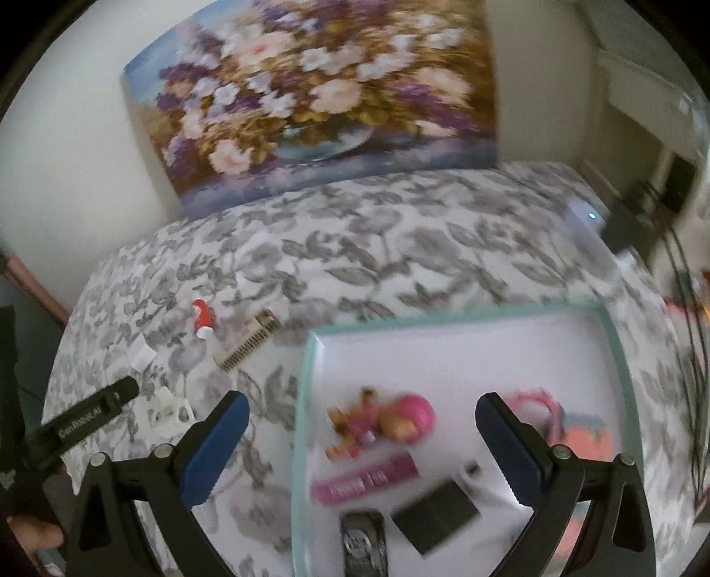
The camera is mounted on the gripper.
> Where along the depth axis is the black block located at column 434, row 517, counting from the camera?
Around 141 millimeters
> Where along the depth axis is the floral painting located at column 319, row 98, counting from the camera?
Around 308 millimeters
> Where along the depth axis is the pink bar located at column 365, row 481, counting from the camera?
Around 178 millimeters
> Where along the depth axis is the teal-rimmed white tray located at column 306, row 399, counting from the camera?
Around 214 millimeters
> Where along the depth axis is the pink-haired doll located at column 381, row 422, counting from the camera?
Around 180 millimeters
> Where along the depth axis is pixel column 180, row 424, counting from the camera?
Around 241 millimeters
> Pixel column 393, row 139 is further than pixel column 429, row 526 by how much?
Around 220 millimeters
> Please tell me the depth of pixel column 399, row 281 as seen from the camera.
Around 285 millimeters
